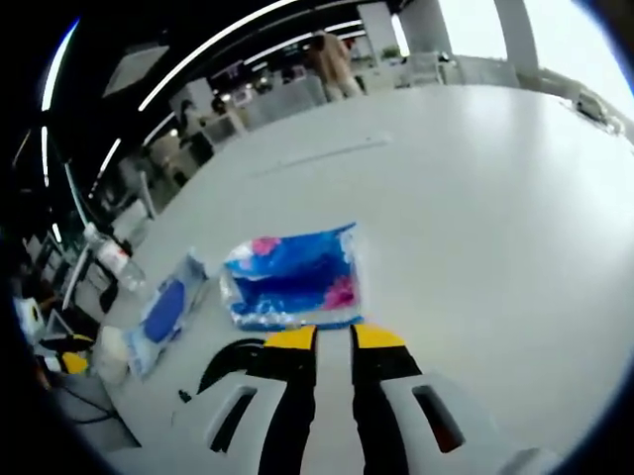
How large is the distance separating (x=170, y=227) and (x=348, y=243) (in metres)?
0.51

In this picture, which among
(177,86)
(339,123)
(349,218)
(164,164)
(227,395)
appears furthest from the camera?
(164,164)

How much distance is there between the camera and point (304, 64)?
2.44 metres

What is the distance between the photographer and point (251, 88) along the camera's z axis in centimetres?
267.4

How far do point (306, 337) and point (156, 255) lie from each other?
47.7 centimetres

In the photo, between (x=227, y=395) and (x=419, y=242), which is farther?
(x=419, y=242)

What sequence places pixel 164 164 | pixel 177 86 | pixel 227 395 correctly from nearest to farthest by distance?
1. pixel 227 395
2. pixel 177 86
3. pixel 164 164

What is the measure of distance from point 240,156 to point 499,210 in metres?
0.69

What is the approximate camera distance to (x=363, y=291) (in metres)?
0.17

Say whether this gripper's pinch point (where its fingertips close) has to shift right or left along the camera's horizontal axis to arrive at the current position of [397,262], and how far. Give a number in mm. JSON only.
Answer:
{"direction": "right", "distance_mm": 52}

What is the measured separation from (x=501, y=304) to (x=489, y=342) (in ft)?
0.11

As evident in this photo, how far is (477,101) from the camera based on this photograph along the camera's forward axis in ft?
1.43

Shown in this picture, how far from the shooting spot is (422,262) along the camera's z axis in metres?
0.17

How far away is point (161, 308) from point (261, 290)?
18.5 centimetres

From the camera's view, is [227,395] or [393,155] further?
[393,155]

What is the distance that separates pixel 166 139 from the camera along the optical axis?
9.431 ft

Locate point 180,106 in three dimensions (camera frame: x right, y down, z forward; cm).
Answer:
(-259.4, -224.4, 255.6)

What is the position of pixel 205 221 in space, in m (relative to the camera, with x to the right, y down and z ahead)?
(-0.244, -0.023, 0.374)

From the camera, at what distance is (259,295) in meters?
0.19

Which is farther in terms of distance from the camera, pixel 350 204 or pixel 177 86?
pixel 177 86

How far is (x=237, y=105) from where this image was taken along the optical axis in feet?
8.95

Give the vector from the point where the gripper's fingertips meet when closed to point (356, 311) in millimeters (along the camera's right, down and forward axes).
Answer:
(11, 6, 28)

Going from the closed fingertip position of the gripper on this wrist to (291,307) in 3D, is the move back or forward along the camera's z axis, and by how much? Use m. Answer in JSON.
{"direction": "forward", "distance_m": 0.050}

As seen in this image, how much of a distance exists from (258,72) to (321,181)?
136.47 inches

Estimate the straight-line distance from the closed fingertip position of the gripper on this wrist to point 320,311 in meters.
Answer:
0.04

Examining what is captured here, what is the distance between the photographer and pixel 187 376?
148mm

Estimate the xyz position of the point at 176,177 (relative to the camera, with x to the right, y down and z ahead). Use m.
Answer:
(-2.955, -1.084, 3.281)
